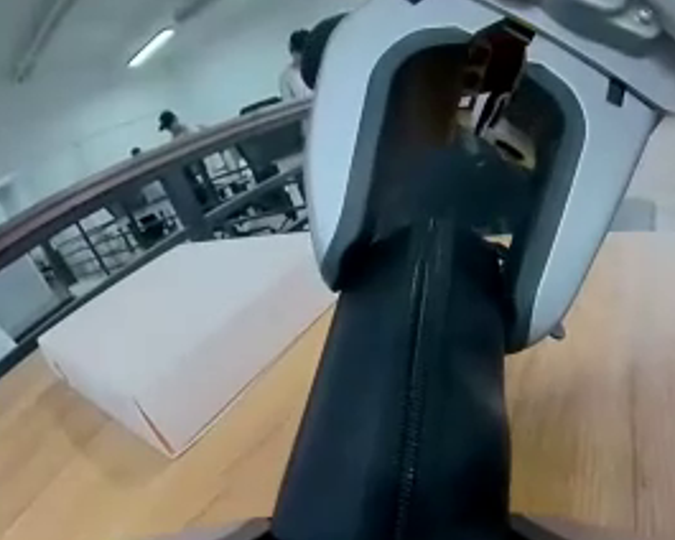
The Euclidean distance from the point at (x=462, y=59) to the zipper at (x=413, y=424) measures 11.6 cm.
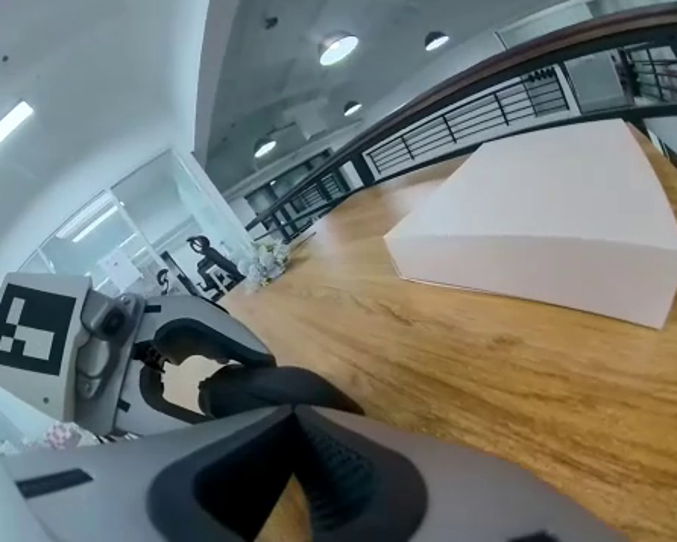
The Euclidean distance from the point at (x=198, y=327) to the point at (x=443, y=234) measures 21.2 cm.
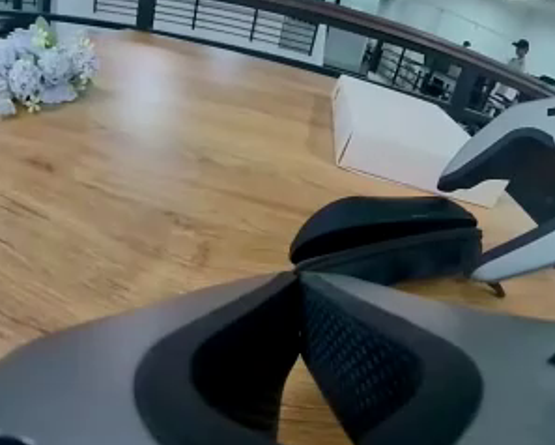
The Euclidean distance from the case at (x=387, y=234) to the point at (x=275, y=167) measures 16.8 cm.
